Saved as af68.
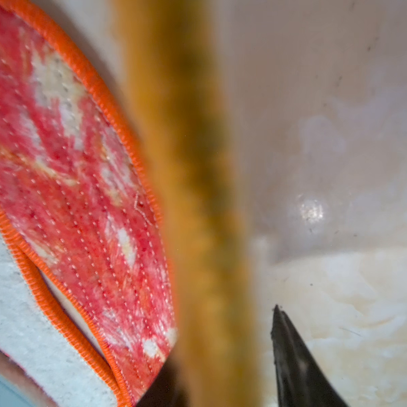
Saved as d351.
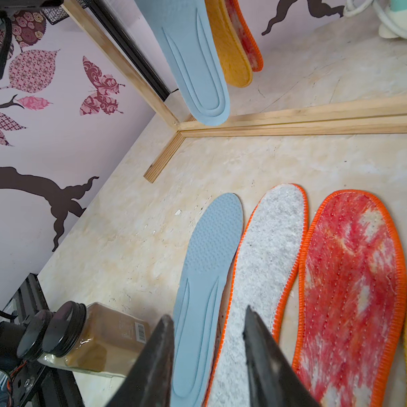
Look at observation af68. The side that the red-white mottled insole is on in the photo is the left.
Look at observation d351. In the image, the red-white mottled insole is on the right.
